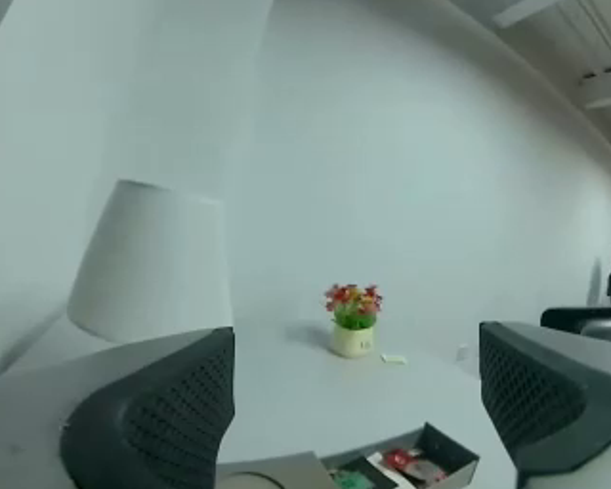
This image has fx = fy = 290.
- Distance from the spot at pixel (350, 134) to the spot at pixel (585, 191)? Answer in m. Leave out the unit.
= 2.48
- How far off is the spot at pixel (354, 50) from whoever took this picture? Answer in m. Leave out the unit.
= 1.17
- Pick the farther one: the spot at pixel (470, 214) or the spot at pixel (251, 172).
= spot at pixel (470, 214)
